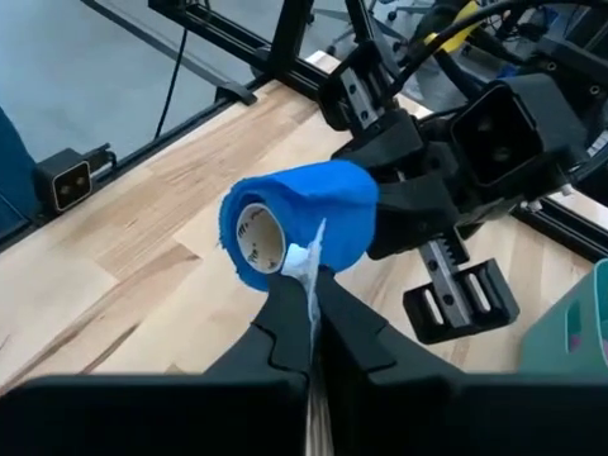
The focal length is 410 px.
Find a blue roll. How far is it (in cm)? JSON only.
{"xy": [276, 204], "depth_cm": 15.2}
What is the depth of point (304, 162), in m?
0.580
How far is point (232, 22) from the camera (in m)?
0.776
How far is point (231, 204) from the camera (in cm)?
17.1
